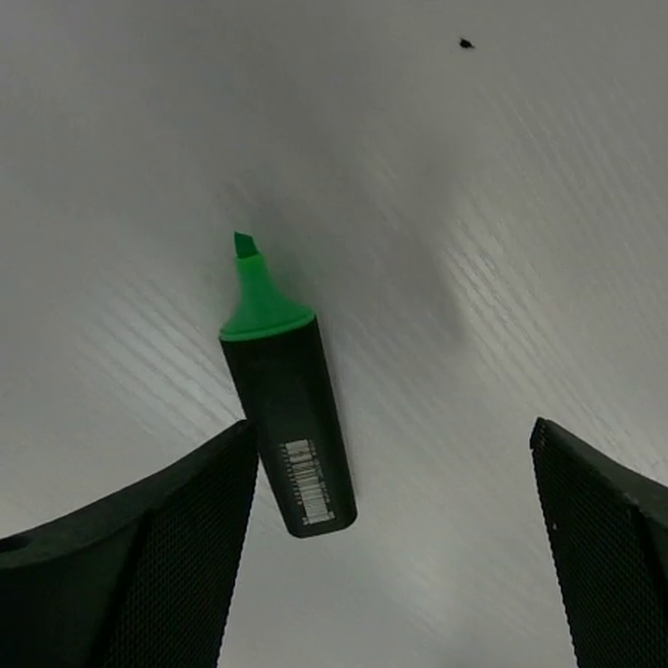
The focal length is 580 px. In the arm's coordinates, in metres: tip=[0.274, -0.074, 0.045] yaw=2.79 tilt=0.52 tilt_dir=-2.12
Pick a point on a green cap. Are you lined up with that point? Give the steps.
Green cap: pixel (268, 313)
Going straight down, the gripper lands at: (377, 374)
Error right in the picture ≈ -0.030 m
Error up in the picture ≈ 0.025 m
Picture right, in the arm's axes = (cos(yaw), sin(yaw)) = (cos(2.79), sin(2.79)) = (-0.939, 0.344)
Picture up, in the arm's axes = (-sin(yaw), cos(yaw)) = (-0.344, -0.939)
Move = error right × picture right + error up × picture up = -0.030 × (-0.939, 0.344) + 0.025 × (-0.344, -0.939) = (0.020, -0.034) m
Target = tip + move = (0.274, -0.074) + (0.020, -0.034) = (0.294, -0.108) m
Distance to move = √(0.020² + (-0.034)²) = 0.039 m
Lined up (within 0.02 m)? 0.039 ≥ 0.02, so no
